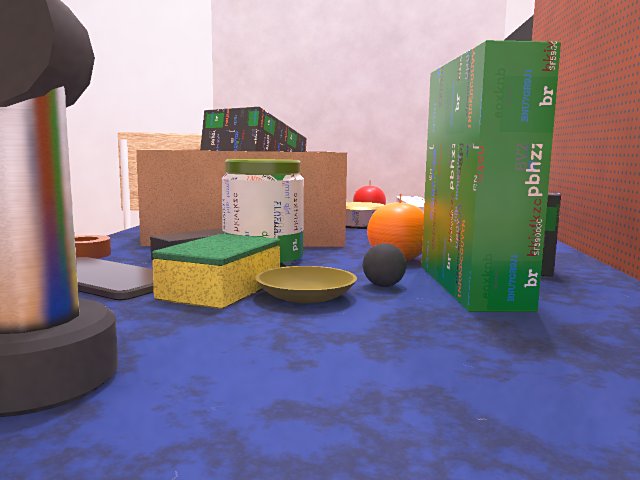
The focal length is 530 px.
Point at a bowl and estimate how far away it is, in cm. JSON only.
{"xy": [306, 281], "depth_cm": 47.4}
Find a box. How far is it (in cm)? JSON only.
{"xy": [248, 131], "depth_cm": 75.7}
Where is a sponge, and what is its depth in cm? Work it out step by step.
Location: (213, 269)
Opposite edges: (153, 271), (262, 271)
Size in pixels = 262 − 153 = 109 px
Actual size ≈ 9.0 cm
Depth = focal length × actual size / size in pixels = 530 × 9.0 / 109 = 43.8 cm
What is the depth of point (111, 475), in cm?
20.0
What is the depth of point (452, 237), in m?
0.453
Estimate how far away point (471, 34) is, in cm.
116.4
